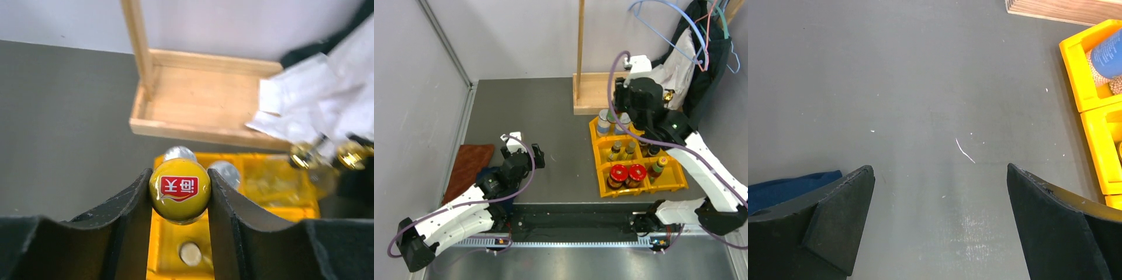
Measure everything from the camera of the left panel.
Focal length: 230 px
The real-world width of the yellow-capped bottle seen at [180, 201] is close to 1.2 inches.
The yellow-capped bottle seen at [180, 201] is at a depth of 4.5 inches.
